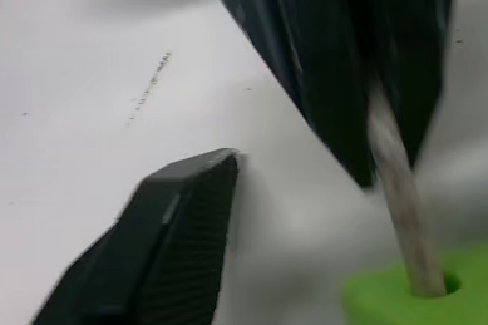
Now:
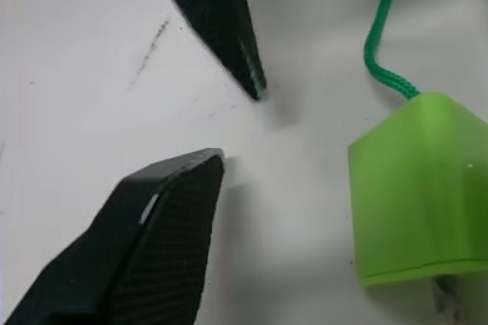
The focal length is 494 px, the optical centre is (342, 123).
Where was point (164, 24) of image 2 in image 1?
[166, 56]
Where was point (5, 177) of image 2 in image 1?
out of view
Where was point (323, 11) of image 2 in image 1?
hidden
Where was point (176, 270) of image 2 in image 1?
on the gripper
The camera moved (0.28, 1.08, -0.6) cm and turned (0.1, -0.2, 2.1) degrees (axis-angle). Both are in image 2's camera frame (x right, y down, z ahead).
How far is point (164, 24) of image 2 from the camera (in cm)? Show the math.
Same point in image 1: (166, 56)
Lens distortion: small
With the camera's turn undone = (166, 56) rotated by (-0.1, 0.2, -2.1) degrees = (166, 63)
Shift in y = 63 - 24 = 39 px
Pixels from centre = 63 - 123 = -60 px
Depth = (focal length * move down - pixels from centre * move ahead) / shift = (494 * 1.08 - (-60) * (-0.6)) / 39 = (533.52 - 36) / 39 = 497.52 / 39 = 12.8 cm
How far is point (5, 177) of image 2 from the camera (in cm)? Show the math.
Same point in image 1: out of view, so can't triangulate
Depth ~ 11.3 cm
